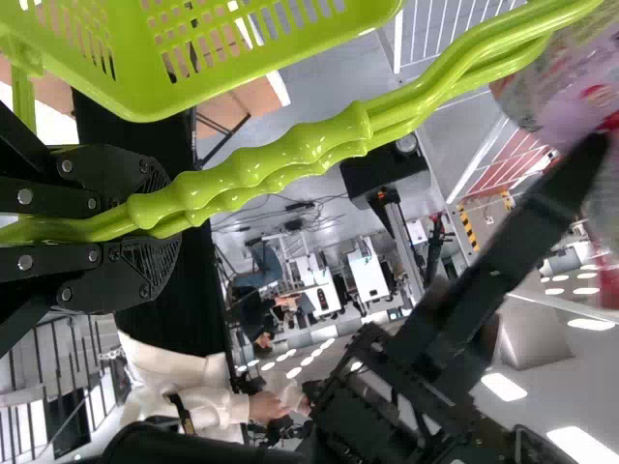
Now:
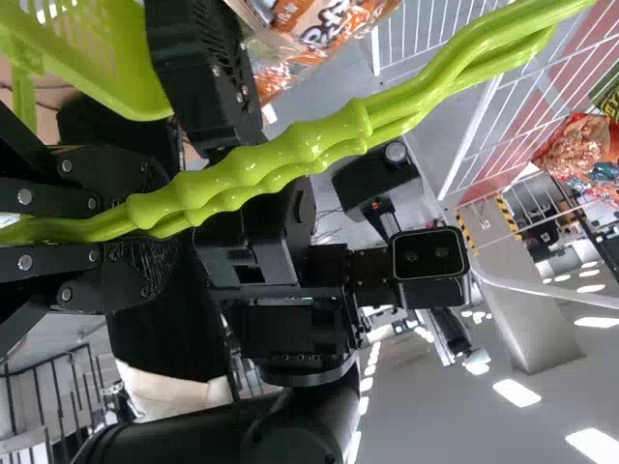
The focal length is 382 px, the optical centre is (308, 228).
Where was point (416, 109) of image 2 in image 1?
moved
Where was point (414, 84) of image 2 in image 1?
moved
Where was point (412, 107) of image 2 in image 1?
moved
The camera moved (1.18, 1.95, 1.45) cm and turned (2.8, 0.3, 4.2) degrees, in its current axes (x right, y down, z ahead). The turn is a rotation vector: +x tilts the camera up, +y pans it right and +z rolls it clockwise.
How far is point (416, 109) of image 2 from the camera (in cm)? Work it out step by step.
In image 1: it moved, so can't triangulate
Depth ≈ 11.3 cm
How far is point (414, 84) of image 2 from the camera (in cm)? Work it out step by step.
In image 1: it moved, so can't triangulate
Depth ≈ 11.2 cm
